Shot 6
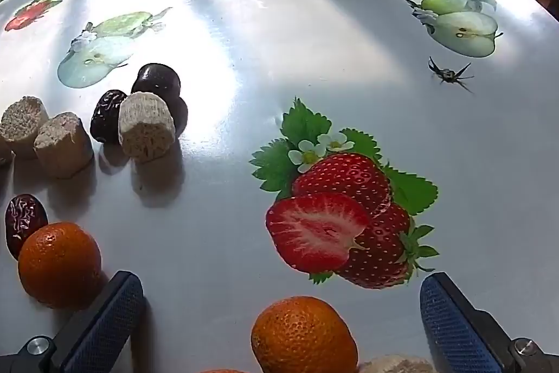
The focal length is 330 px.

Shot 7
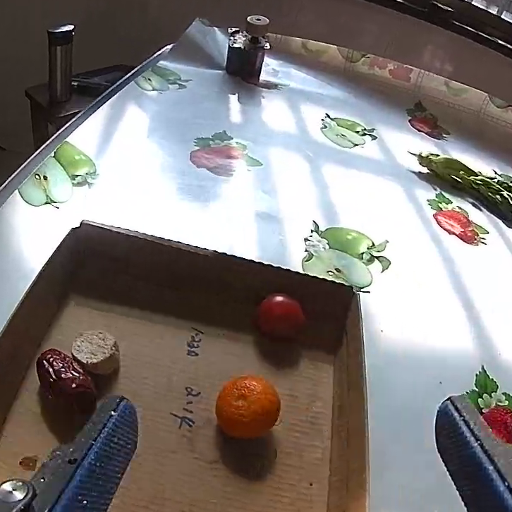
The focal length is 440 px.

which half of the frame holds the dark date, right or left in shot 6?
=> left
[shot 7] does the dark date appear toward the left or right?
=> left
